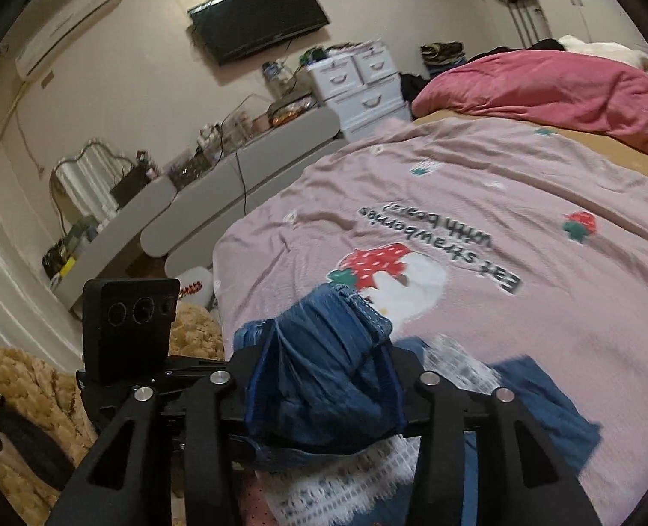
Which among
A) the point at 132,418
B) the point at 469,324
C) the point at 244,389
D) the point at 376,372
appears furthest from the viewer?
the point at 469,324

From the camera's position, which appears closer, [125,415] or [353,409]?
[125,415]

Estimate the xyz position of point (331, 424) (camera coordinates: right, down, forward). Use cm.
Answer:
(0.3, 6.5, 9.2)

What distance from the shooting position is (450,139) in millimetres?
425

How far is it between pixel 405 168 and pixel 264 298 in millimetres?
351

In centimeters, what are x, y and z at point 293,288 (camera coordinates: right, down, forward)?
(-4.2, 3.5, 36.2)

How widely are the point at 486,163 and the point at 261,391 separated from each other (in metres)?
0.457

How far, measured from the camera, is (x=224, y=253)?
0.567m

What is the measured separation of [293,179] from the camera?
1264mm

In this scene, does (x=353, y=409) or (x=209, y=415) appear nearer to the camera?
(x=209, y=415)

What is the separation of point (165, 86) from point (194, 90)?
189mm

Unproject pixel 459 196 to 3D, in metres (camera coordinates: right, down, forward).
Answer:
(0.194, -0.096, 0.332)

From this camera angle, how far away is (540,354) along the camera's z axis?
0.158 m

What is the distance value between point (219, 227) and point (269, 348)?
1234 millimetres

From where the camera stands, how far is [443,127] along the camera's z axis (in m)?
0.452

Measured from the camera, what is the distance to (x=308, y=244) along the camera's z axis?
42.9 centimetres

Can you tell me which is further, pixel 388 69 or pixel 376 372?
pixel 388 69

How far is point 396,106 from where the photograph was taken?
135.4cm

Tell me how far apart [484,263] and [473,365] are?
0.454 ft

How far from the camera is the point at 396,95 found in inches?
52.23

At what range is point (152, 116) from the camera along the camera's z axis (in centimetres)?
109.1

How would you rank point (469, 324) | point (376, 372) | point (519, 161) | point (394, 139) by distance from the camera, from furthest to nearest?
1. point (394, 139)
2. point (519, 161)
3. point (469, 324)
4. point (376, 372)

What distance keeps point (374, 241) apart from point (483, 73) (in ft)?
2.272
